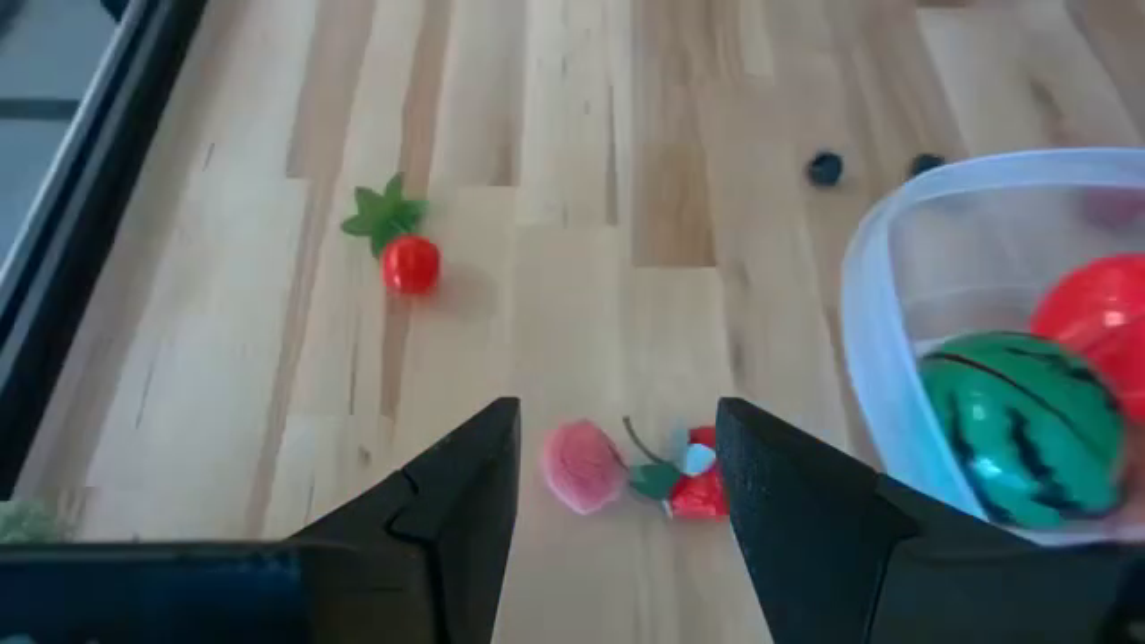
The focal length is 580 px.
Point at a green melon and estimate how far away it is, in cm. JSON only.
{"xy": [1027, 410], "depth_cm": 17.0}
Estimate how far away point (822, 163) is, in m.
0.275
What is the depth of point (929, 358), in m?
0.195
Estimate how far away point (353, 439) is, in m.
0.222
